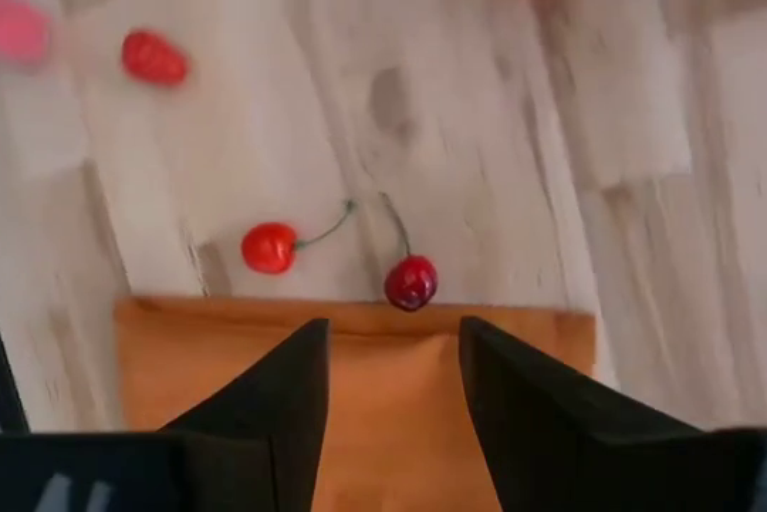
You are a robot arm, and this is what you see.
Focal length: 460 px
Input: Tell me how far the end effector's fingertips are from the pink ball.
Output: Around 243 mm.
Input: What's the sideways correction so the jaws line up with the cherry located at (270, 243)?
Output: Left: 49 mm.
